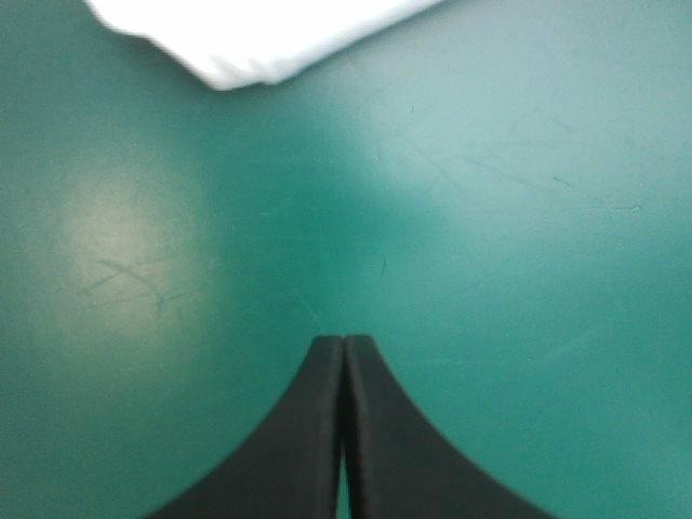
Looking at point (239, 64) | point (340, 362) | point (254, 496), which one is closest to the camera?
point (254, 496)

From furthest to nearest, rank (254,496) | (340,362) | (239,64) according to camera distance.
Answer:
(239,64) > (340,362) > (254,496)

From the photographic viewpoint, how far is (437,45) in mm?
187

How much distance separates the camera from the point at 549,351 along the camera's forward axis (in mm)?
213

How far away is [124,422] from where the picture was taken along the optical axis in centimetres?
21.6

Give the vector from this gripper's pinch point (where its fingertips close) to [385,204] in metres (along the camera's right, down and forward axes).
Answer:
(0.015, -0.042, 0.080)

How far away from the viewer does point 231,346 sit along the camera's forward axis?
21.1 cm

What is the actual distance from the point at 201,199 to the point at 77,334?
73 millimetres

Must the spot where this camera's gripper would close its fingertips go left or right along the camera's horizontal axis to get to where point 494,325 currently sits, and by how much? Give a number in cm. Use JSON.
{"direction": "right", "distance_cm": 5.8}

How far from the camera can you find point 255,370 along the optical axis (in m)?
0.213

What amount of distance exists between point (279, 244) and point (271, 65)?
6.5 centimetres

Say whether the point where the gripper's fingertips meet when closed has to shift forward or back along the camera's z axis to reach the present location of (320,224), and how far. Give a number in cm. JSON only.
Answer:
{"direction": "forward", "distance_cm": 8.2}

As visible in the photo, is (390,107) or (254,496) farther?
(390,107)

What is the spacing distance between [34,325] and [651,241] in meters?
0.238

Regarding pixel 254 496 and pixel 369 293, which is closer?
pixel 254 496

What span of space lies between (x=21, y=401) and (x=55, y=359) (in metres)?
0.023

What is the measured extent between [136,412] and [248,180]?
104 mm

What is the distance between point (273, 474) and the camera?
0.067 m

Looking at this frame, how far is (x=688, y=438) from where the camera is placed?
0.727ft

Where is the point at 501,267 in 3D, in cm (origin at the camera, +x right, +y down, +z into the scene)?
(6.1, 1.3, 20.5)

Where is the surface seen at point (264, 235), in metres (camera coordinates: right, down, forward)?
(-0.029, 0.001, 0.202)

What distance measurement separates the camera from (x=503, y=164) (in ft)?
0.648

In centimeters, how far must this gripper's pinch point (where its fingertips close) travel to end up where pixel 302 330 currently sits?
9.2

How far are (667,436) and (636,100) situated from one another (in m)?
0.137

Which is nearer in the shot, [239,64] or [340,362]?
[340,362]

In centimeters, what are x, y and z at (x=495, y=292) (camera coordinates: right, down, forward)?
(6.0, 2.3, 20.8)

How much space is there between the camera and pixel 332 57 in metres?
0.191
